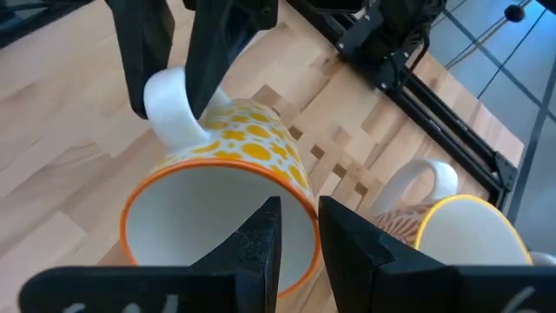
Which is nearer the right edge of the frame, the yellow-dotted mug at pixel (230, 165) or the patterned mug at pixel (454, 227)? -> the patterned mug
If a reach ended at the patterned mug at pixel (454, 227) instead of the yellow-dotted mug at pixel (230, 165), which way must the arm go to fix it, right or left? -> left
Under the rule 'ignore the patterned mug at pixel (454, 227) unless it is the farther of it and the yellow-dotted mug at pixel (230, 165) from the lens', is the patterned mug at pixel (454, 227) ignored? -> no
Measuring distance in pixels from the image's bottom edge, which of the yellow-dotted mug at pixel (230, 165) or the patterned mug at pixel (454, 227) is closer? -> the patterned mug
